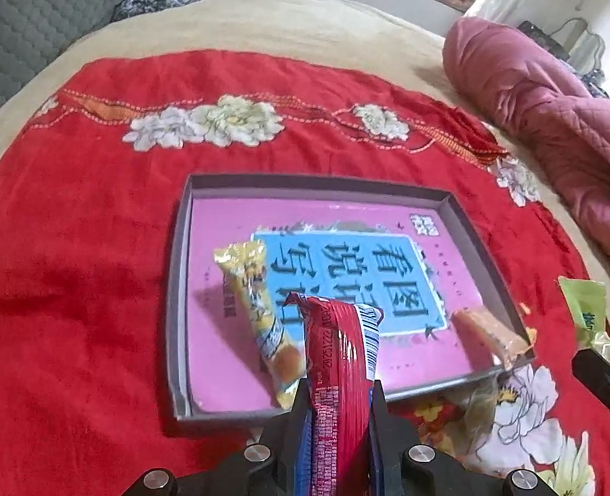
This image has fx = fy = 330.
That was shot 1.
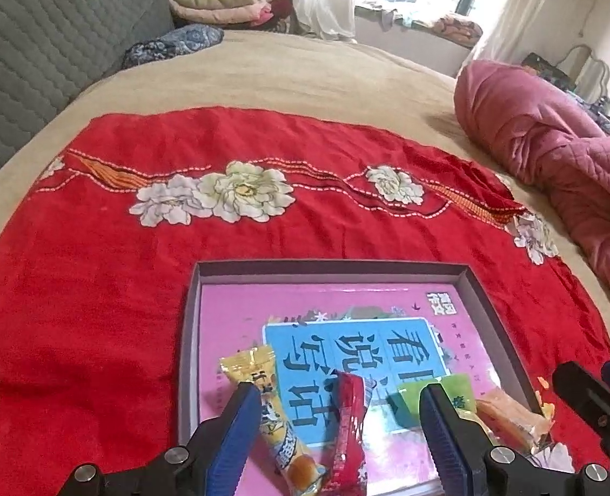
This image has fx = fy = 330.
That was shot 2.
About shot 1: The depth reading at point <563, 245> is 427 millimeters.
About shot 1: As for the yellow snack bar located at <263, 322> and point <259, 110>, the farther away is point <259, 110>.
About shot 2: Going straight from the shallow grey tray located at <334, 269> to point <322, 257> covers 38 millimeters.
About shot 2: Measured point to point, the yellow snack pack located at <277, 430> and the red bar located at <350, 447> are 52 millimeters apart.
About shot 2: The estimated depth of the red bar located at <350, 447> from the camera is 194 millimeters.
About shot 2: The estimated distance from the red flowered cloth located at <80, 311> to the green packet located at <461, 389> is 353 millimeters.
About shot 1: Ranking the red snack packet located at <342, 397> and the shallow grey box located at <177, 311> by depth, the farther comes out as the shallow grey box.
